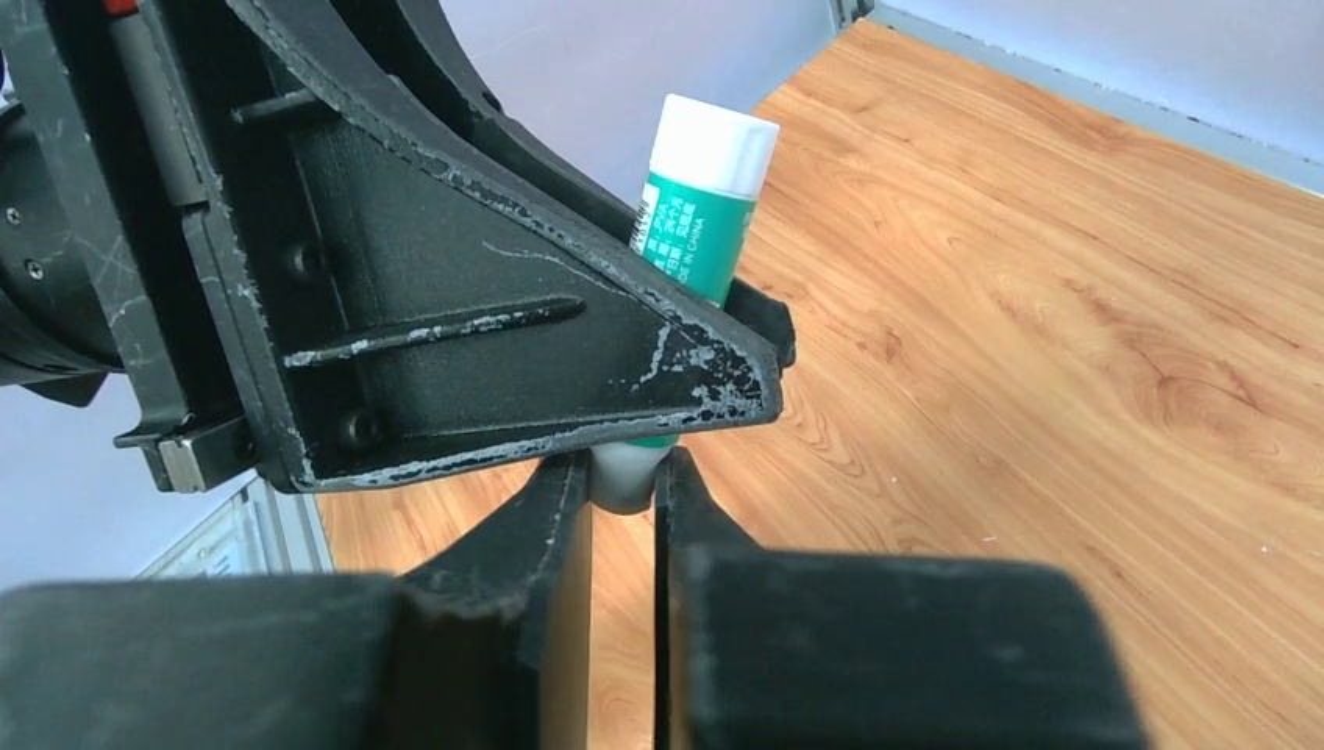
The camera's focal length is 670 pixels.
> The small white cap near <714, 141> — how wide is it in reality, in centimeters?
1.2 cm
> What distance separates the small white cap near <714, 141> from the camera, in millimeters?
103 mm
